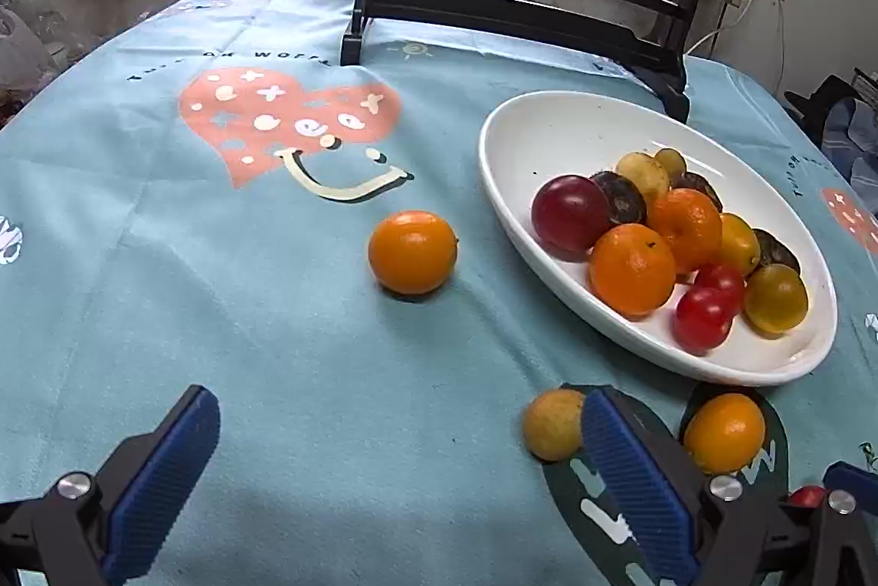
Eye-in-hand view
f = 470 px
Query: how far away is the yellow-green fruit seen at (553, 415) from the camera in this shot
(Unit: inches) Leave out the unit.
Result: 6.1
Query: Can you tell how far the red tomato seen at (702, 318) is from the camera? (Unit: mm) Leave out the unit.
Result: 181
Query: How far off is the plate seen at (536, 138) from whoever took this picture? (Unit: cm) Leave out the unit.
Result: 30.5
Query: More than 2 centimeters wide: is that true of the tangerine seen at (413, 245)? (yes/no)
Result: yes
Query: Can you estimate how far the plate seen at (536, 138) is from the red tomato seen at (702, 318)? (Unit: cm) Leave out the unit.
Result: 17.1
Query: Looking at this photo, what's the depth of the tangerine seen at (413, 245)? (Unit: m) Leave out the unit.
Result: 0.198
